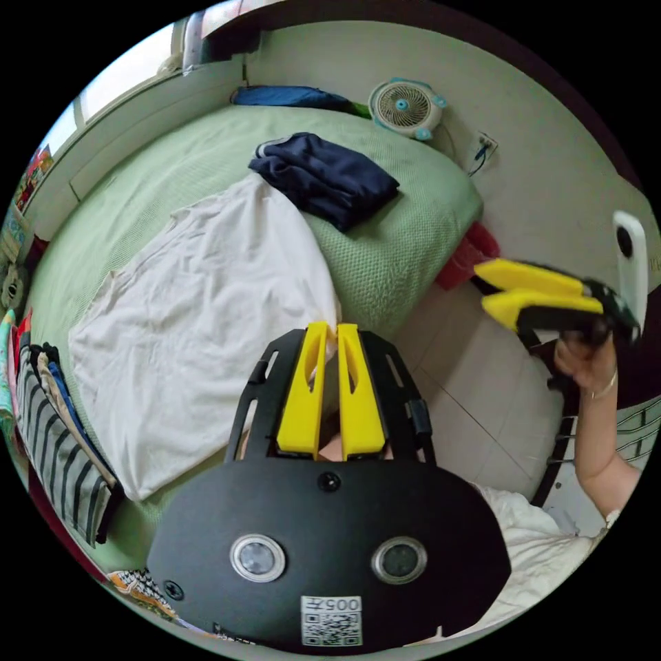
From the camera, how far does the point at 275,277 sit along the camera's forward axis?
27.0cm

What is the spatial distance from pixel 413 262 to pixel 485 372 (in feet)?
3.299

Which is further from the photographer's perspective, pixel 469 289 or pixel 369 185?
pixel 469 289

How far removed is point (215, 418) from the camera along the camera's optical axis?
222mm

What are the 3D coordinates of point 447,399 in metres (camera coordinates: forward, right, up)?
(0.854, 0.579, -0.318)

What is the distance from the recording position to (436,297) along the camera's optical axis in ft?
3.248

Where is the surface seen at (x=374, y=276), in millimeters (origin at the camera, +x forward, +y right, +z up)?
(309, 70, 100)

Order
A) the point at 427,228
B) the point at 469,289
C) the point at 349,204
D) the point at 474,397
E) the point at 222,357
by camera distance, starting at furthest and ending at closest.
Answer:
the point at 469,289 → the point at 474,397 → the point at 427,228 → the point at 349,204 → the point at 222,357

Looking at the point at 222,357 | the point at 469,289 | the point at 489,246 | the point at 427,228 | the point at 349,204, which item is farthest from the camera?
the point at 469,289

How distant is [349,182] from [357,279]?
17.9 centimetres

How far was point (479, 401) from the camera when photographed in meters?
0.874

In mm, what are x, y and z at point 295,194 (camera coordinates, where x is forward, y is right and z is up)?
(293, -69, 258)

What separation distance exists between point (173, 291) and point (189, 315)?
60mm

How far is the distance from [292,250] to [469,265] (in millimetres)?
863

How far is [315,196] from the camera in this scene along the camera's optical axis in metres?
0.288

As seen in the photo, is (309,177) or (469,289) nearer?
(309,177)

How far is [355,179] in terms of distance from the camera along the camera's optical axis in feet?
0.951

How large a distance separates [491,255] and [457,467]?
1108 millimetres

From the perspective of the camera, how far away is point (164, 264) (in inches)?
10.08

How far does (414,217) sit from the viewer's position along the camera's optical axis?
0.367 m

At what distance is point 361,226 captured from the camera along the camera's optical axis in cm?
32.8

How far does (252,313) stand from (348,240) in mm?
201

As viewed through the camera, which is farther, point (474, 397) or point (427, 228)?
point (474, 397)
